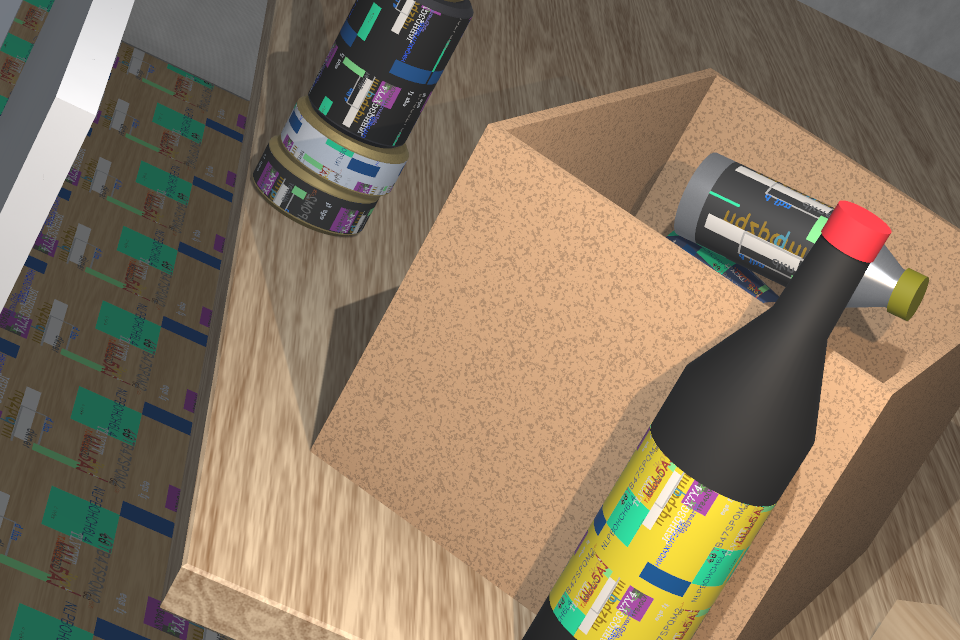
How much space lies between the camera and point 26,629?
284.0 centimetres

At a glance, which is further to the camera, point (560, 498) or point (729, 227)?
point (729, 227)

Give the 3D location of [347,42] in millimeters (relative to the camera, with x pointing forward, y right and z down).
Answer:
(1745, -88, -185)

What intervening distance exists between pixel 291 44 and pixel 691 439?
879 mm

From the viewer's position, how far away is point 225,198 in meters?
4.18

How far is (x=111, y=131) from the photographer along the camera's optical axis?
13.763 ft

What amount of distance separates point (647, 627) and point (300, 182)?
532mm

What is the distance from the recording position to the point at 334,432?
4.849 feet

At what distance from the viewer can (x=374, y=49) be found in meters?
1.73

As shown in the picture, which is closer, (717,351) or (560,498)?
(717,351)

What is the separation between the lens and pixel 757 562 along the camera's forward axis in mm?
1390

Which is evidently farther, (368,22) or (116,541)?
(116,541)

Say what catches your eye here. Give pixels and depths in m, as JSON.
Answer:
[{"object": "can", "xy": [340, 155], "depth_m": 1.751}]

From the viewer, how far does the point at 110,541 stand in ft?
10.13

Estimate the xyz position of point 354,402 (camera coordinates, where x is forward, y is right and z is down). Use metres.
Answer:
(1.470, -0.070, 0.046)

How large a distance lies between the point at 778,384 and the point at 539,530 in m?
0.20

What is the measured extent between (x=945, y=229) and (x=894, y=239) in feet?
0.11

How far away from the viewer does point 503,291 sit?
55.99 inches
